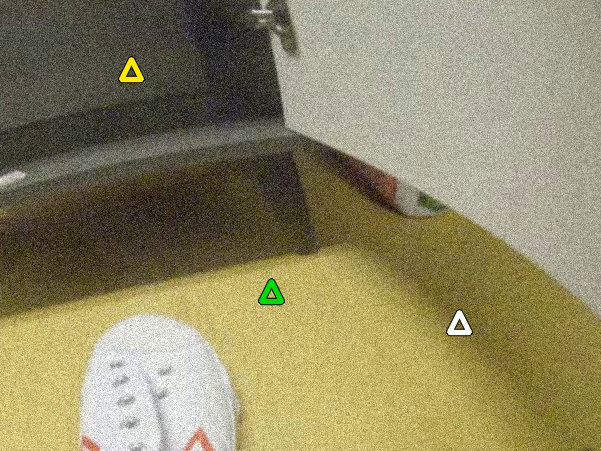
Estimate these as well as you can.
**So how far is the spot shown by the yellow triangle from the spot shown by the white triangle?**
39.8 cm.

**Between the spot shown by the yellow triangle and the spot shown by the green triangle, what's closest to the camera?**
The spot shown by the green triangle.

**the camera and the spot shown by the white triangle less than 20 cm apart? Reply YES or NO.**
NO.

